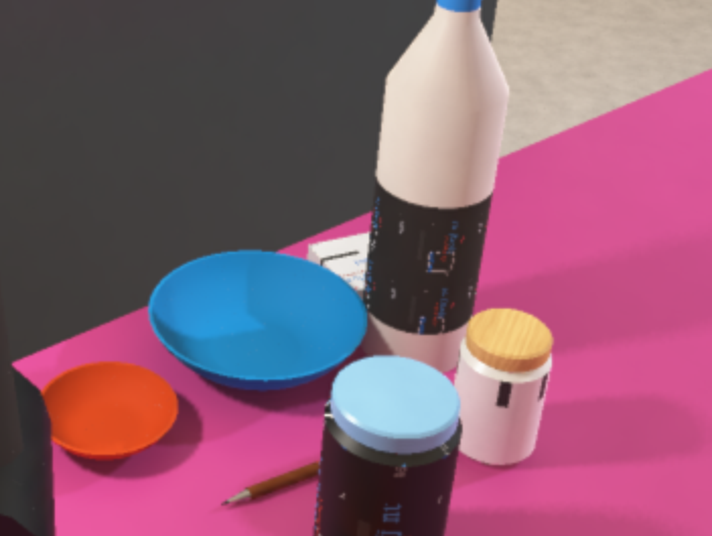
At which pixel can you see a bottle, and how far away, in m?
[435, 183], 0.895 m

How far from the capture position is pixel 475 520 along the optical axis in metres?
0.865

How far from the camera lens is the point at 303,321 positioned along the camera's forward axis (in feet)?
3.355

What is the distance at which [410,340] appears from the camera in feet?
3.191

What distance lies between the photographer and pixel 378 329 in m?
0.983

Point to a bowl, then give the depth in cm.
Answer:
(258,319), 102.5 cm

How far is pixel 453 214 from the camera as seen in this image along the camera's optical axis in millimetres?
910

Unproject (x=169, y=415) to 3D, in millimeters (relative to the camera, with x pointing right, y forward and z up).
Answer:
(-136, 891, -108)

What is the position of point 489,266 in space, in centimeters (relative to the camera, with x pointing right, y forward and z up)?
(11.9, 113.3, 0.2)

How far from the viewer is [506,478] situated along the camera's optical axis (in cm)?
90.4

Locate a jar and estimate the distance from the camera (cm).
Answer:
[390,465], 72.6 cm

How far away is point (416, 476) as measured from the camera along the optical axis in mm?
732

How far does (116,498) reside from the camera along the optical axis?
2.765 ft
